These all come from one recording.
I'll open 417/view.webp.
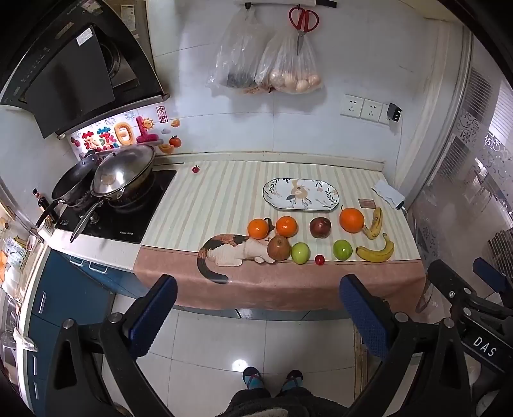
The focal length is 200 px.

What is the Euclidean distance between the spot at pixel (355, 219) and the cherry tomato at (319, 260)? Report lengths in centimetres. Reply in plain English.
~17.7 cm
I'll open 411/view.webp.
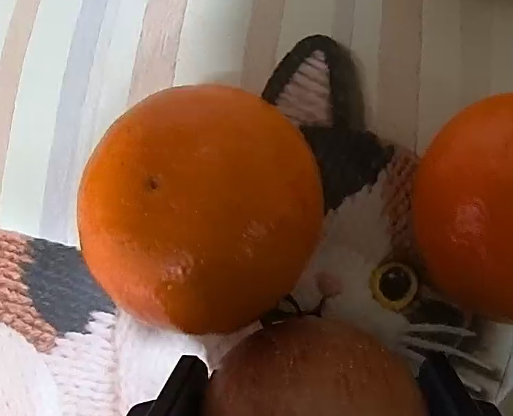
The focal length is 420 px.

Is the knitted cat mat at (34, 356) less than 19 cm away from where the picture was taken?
Yes
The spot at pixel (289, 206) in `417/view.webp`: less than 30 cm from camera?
No
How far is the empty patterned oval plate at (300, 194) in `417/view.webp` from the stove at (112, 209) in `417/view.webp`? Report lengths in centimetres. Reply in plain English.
That's roughly 79.5 cm.
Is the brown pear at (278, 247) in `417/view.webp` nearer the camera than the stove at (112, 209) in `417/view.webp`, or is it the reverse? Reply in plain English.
The brown pear is the nearer one.
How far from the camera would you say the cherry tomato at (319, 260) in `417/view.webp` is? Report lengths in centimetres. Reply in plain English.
52.4 cm or so.
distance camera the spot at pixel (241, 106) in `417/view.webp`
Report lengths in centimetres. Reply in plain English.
Estimated at 66.7 cm.
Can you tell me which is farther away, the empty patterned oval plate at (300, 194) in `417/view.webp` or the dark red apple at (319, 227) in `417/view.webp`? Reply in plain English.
The empty patterned oval plate.
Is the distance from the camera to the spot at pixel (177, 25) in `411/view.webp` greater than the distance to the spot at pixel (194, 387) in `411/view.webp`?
Yes
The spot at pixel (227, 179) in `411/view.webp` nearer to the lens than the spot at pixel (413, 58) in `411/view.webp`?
Yes
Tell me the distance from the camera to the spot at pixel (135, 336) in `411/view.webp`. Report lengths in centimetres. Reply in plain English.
Estimated at 13.3 cm.
